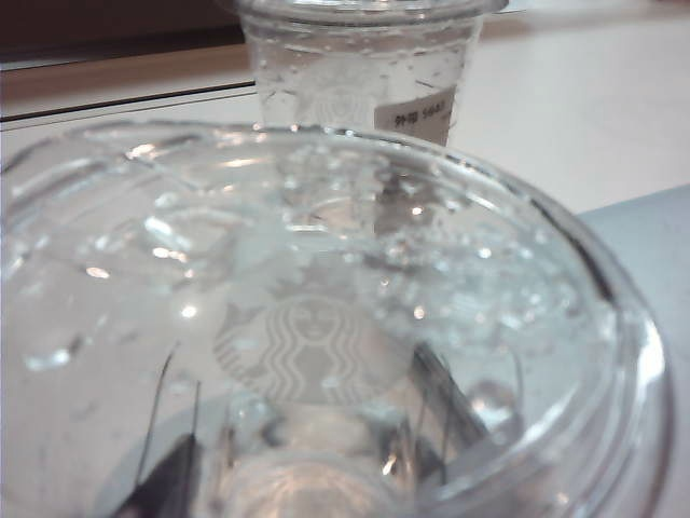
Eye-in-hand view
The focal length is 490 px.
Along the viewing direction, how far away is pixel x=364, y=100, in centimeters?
15.7
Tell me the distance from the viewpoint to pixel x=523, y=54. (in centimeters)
51.9
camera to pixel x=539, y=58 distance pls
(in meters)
0.509
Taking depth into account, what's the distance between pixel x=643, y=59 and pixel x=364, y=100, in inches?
19.0
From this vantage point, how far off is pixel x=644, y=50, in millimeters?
537
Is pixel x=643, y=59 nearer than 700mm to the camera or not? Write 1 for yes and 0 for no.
1
